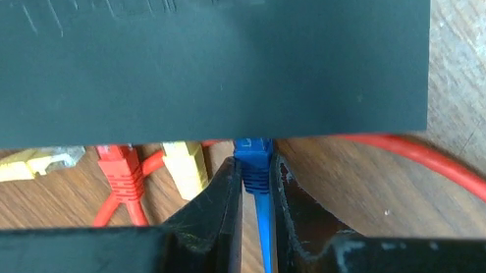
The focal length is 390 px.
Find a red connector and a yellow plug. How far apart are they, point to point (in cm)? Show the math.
Red connector: pixel (119, 163), depth ~ 15.5 cm
Yellow plug: pixel (185, 161), depth ~ 14.6 cm
Offset in the image plane ~ 2.8 cm
Depth offset = 15.5 - 14.6 = 0.9 cm
Total distance = sqrt(offset in the image plane**2 + depth offset**2) = sqrt(2.8**2 + 0.9**2) = 2.9 cm
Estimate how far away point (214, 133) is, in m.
0.120
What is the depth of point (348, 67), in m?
0.098
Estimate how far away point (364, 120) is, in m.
0.106
